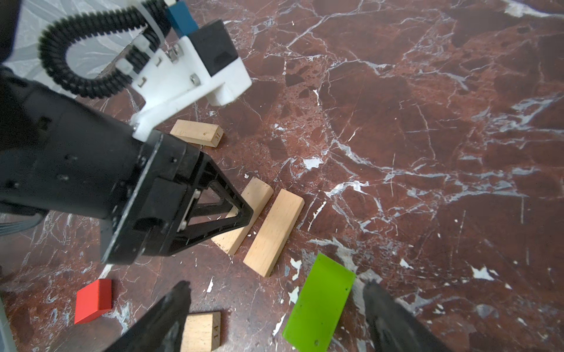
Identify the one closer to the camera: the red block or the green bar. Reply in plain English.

Going with the green bar.

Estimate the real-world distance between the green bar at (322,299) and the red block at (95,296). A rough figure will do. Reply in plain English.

That's roughly 23 cm.

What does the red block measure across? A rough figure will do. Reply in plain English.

Close to 4 cm.

